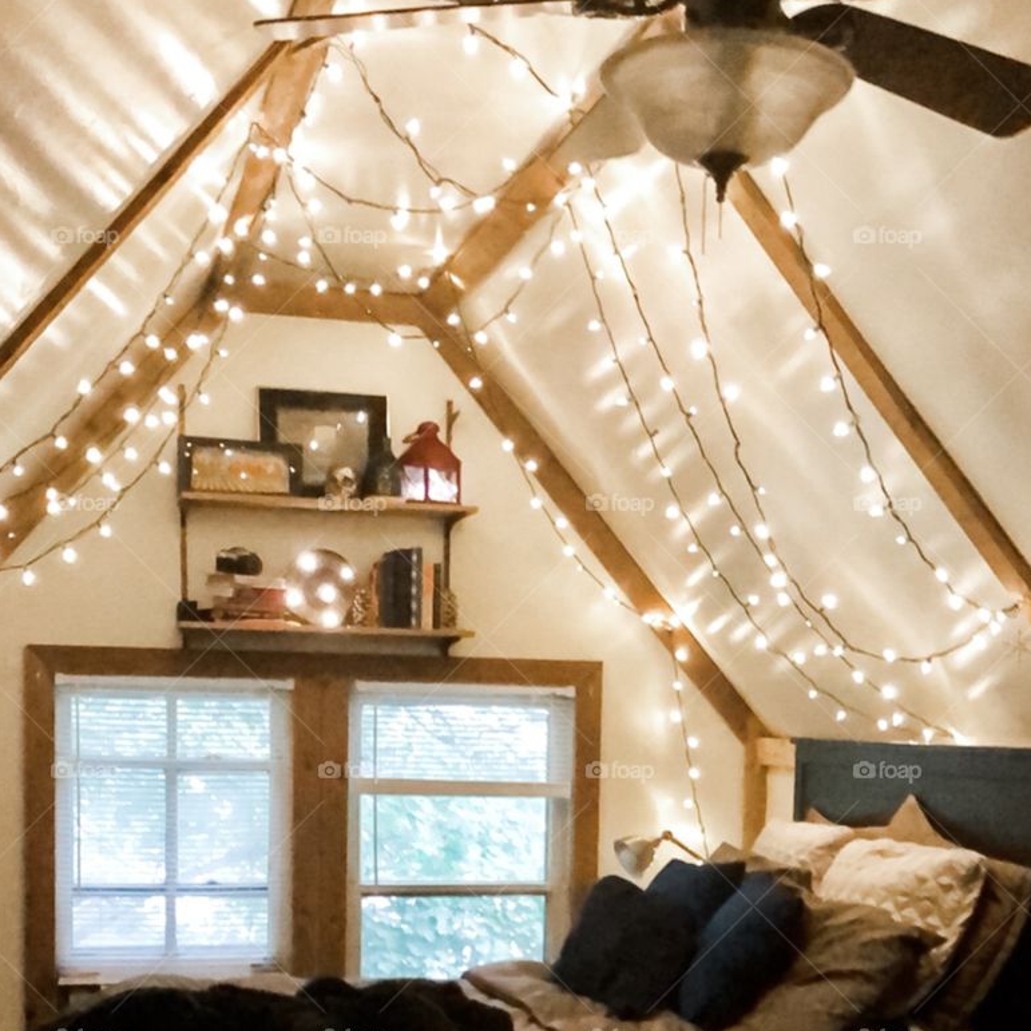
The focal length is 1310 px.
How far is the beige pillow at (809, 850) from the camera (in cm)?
402.3
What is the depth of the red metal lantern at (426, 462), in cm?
468.8
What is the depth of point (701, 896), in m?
3.592
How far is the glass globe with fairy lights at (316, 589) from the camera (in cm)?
468.4
